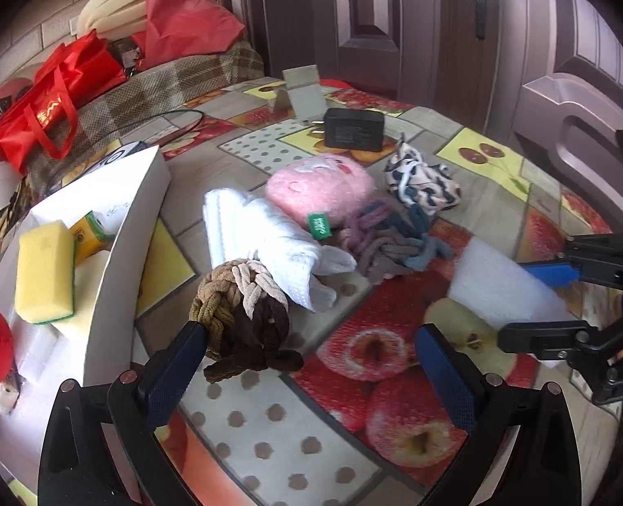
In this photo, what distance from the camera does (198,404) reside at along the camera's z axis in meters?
0.099

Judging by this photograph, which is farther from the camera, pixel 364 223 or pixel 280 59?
pixel 280 59

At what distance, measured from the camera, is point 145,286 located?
0.473ft

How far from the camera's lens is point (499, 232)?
162 millimetres

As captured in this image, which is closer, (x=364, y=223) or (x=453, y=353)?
(x=453, y=353)

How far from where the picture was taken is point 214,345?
102 millimetres

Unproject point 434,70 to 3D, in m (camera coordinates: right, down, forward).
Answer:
(0.285, -0.424, 0.415)

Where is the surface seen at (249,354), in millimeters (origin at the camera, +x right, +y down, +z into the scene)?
(-26, 42, 97)

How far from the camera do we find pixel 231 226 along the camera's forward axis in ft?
0.411

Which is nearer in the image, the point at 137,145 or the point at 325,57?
the point at 137,145

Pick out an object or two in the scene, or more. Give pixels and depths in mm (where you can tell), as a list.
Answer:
- white sock (269, 239): 113 mm
- yellow sponge (43, 271)
- brown braided scrunchie (241, 313): 117 mm
- black-and-white cloth (421, 182): 154 mm
- pink plush (319, 190): 141 mm

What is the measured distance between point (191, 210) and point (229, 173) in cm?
5.8

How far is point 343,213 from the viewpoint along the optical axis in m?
0.142

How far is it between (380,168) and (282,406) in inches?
8.33

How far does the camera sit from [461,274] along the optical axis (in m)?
0.109

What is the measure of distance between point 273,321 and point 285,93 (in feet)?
1.081

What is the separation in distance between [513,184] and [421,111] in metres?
0.184

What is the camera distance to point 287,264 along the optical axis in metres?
0.103
